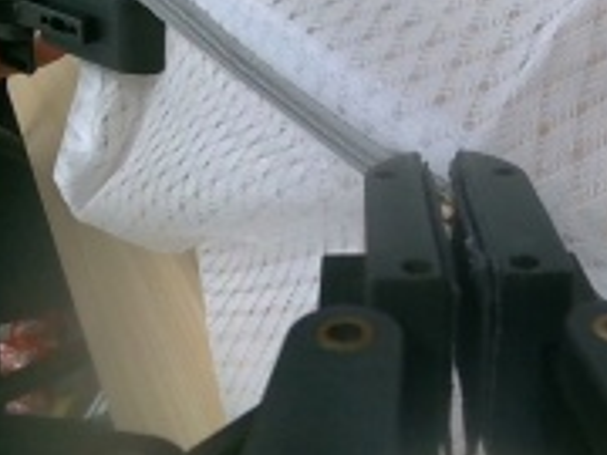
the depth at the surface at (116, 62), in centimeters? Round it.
roughly 16 cm

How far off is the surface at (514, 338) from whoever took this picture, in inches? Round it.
roughly 3 in

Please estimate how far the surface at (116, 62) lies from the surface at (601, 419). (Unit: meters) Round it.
roughly 0.13 m

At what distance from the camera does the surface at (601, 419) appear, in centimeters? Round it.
roughly 6 cm

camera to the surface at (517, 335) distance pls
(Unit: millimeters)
roughly 76 mm

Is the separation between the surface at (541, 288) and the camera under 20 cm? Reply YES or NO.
YES

